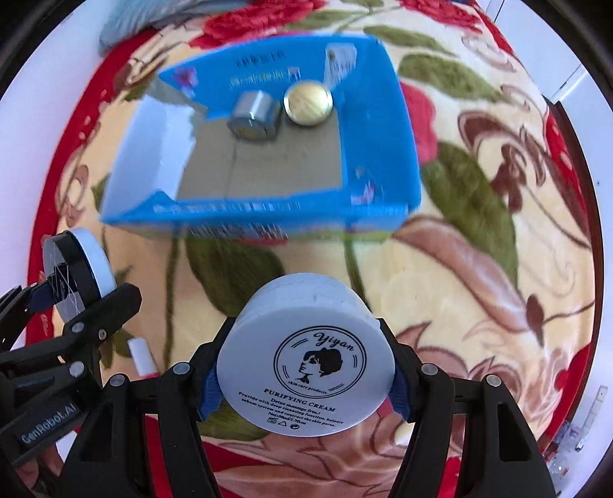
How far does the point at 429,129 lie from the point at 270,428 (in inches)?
15.05

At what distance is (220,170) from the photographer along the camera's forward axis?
307 millimetres

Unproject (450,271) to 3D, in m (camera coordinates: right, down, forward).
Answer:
(0.176, 0.026, 0.251)

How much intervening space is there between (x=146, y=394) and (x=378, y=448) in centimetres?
30.6

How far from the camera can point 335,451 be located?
0.224 meters

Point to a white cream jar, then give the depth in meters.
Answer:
(306, 367), 0.080 meters

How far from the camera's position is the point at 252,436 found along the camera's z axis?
23.8 centimetres

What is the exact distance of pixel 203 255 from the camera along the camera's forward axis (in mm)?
293

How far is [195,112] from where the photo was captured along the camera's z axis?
31.0 centimetres

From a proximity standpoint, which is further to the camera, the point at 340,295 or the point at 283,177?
the point at 283,177

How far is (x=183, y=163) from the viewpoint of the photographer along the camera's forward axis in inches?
12.34

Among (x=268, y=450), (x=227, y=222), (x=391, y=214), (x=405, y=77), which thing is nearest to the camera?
(x=391, y=214)

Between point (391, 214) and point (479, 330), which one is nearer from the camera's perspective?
point (391, 214)

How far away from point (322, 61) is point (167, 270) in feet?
1.175

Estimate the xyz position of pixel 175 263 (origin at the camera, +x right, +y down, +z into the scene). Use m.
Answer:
(-0.182, 0.019, 0.296)

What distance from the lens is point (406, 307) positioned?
25.4cm

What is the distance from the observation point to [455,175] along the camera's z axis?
0.268m

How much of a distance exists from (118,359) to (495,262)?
1.977 ft
